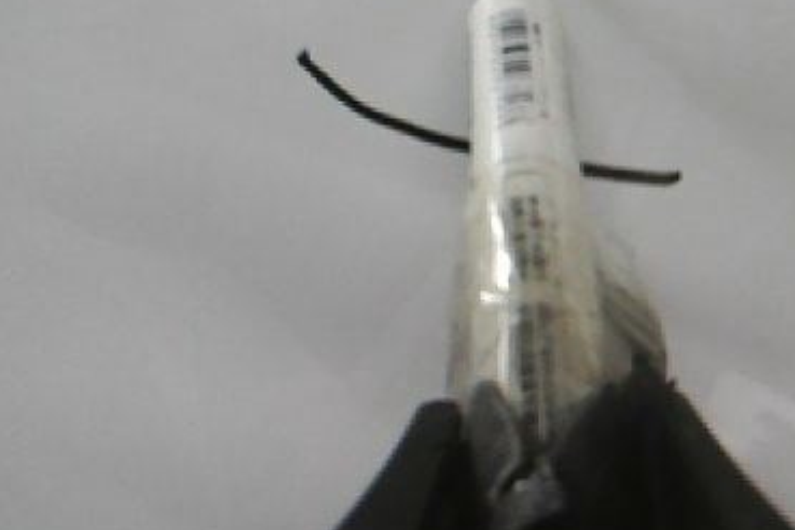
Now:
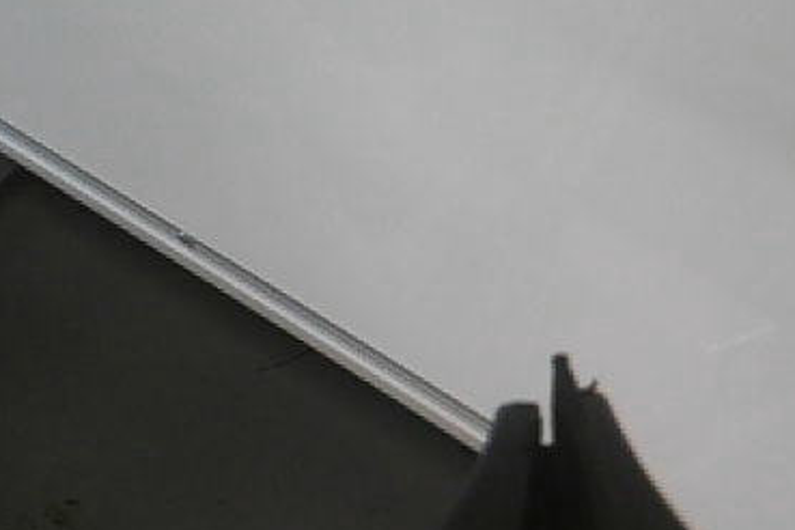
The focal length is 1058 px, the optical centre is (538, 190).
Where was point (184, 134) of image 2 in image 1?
out of view
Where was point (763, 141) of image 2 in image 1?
out of view
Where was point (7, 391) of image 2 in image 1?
out of view
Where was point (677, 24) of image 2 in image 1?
hidden
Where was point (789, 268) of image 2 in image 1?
out of view
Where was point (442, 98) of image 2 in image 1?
out of view
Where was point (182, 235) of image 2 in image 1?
out of view
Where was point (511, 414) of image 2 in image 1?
on the gripper
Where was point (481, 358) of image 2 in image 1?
out of view
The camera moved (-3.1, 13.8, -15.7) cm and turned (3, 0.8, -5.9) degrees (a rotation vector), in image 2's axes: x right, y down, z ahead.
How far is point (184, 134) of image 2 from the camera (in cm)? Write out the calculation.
Match in image 1: out of view, so can't triangulate
Estimated depth ≈ 49.3 cm
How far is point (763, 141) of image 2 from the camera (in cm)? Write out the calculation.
Match in image 1: out of view, so can't triangulate
Estimated depth ≈ 37.5 cm
